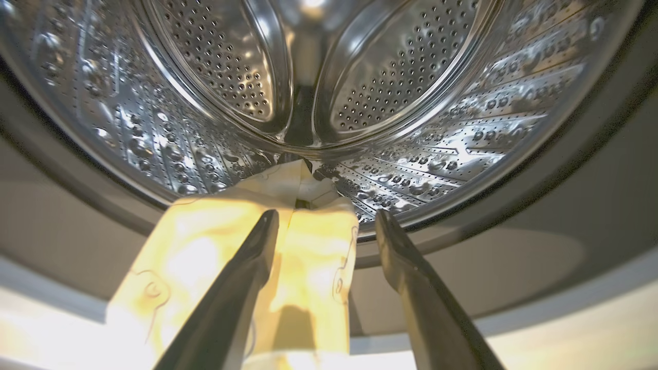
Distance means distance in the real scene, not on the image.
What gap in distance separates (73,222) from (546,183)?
0.256 meters

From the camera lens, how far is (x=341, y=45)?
0.366 meters

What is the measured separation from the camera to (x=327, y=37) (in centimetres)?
36.2

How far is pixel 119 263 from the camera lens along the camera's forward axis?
0.142 m

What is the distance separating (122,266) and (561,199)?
23.9cm

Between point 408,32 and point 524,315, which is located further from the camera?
point 408,32

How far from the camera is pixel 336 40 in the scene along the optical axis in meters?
0.363

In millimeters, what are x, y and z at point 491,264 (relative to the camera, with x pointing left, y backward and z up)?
(-85, -130, -44)

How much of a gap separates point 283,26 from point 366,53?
126 mm

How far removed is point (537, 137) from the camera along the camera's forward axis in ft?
0.448

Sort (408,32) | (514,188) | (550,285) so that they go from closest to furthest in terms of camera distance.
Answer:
(550,285) < (514,188) < (408,32)

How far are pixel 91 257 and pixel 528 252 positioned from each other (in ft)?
0.749

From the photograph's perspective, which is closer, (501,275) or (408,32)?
(501,275)

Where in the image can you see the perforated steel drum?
(205, 77)

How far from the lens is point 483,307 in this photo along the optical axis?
0.399 feet

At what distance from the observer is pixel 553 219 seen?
0.117 meters

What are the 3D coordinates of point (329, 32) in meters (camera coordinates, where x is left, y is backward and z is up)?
(-0.001, -0.357, 0.213)

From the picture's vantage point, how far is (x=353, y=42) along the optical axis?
0.361 m
